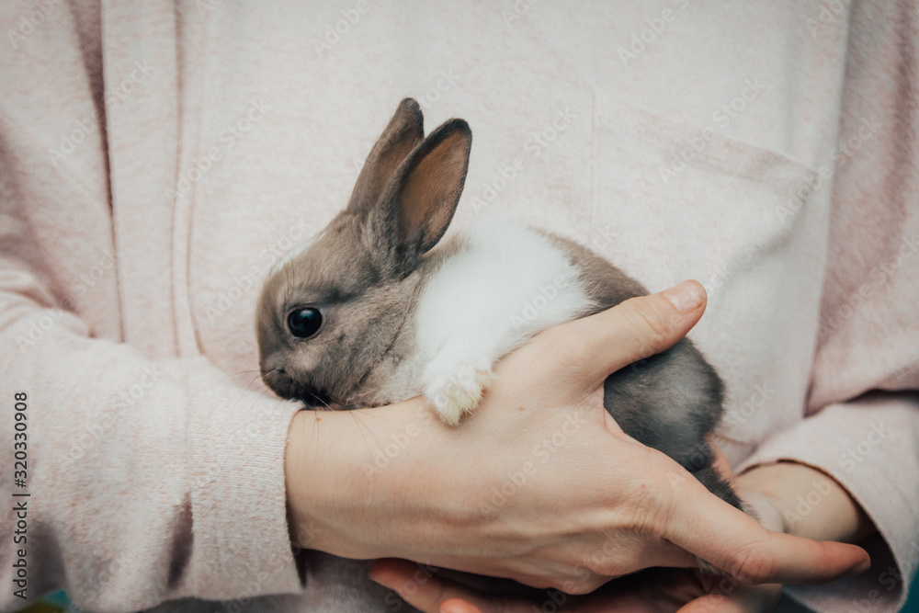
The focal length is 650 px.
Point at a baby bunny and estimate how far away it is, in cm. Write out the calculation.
Pixel: (455, 305)
Endpoints: (297, 250), (720, 397)
Apparent size = √((720 - 297)² + (397 - 250)²) = 448 px
True size ≈ 14.5 cm
Distance = focal length · true size / apparent size = 650 · 14.5 / 448 = 21.0 cm
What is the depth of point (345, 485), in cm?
18.2
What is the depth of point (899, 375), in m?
0.25
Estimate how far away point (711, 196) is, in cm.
24.5
